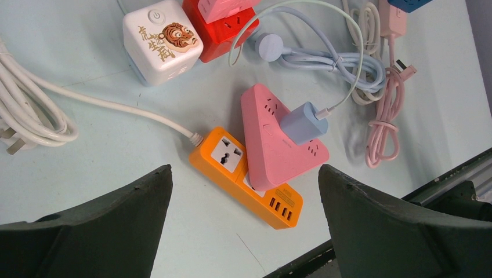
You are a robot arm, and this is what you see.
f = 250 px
With a horizontal ruler's zero at the left edge of the photo, which has the larger reading, the orange socket block at (221, 163) or the light-blue plug? Answer: The light-blue plug.
Would pulling the orange socket block at (221, 163) toward the light-blue plug mean dragging it to the left in the image? Answer: No.
Would a sideways shift to the camera's right take the gripper toward or away from the pink triangular power strip? Answer: Toward.
